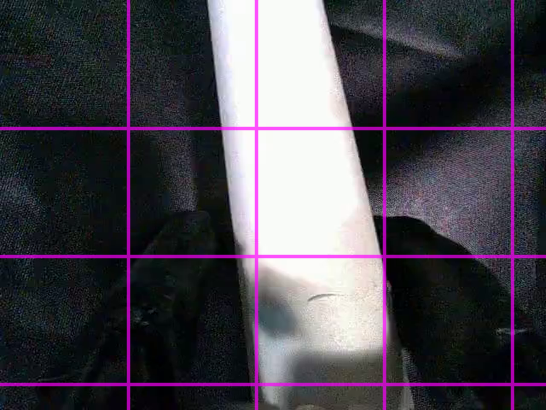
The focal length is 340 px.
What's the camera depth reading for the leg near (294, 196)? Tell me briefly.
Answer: I'd say 7.9 cm.
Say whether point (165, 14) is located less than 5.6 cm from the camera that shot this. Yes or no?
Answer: No.
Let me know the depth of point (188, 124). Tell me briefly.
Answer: Point (188, 124) sits about 10.8 cm away.
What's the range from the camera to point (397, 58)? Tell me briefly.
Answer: About 11.5 cm.
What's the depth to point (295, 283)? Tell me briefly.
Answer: Looks like 7.5 cm.
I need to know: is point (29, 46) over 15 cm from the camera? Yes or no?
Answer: No.
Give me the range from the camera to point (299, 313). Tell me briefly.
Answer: I'd say 7.4 cm.
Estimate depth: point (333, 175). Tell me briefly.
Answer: It's roughly 8.2 cm from the lens.
